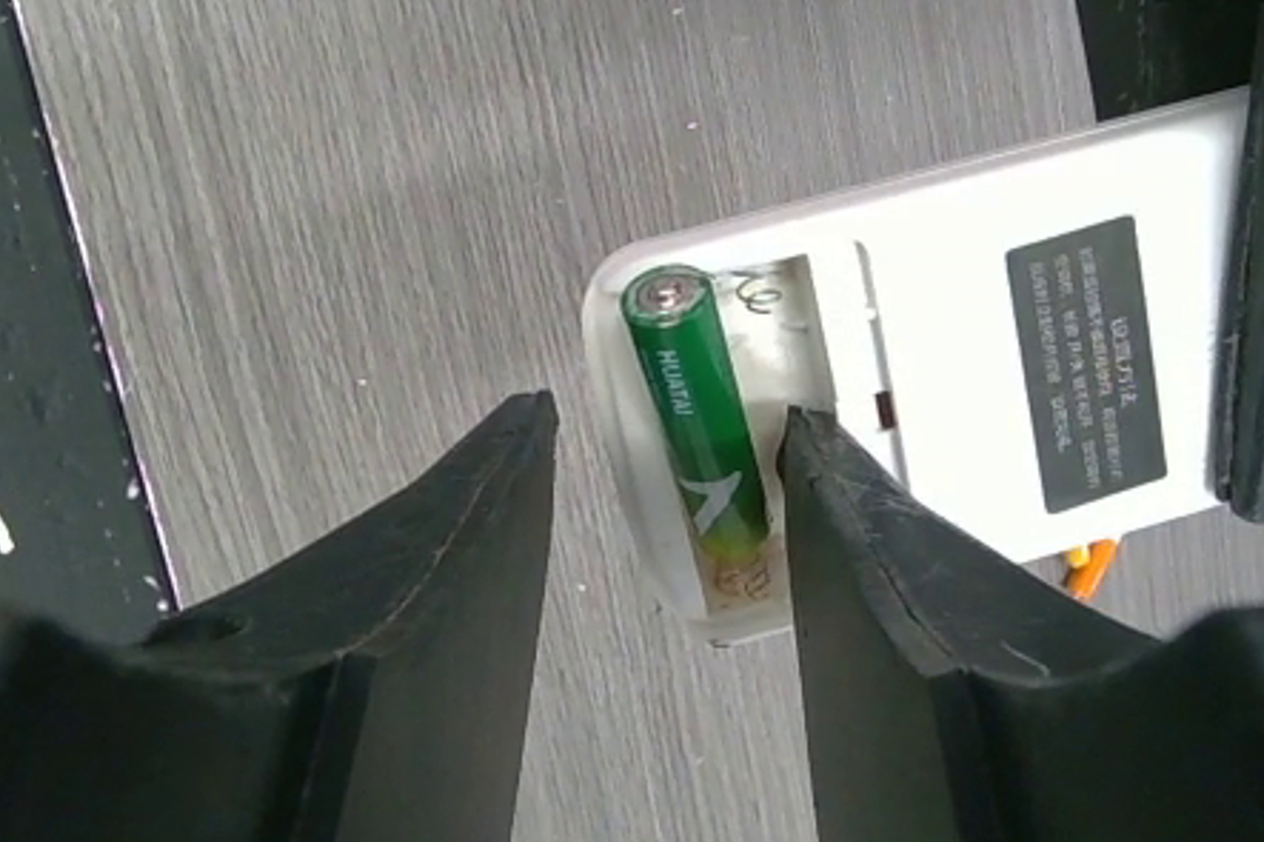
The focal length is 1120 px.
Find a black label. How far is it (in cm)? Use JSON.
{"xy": [1077, 286], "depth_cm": 13.6}
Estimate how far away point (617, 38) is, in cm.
32.9
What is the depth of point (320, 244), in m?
0.292
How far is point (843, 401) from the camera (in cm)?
13.8
